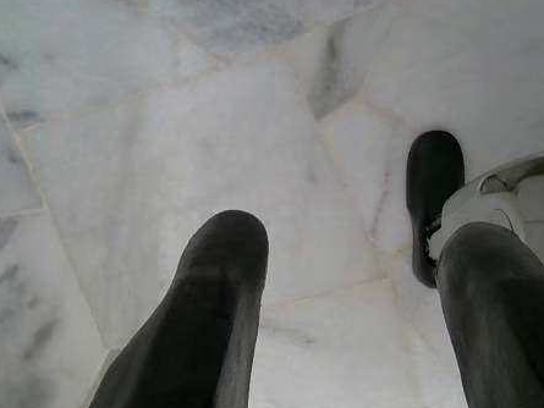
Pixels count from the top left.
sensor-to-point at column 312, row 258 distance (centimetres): 64.6
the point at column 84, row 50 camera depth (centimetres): 65.6
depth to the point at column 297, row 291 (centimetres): 65.4
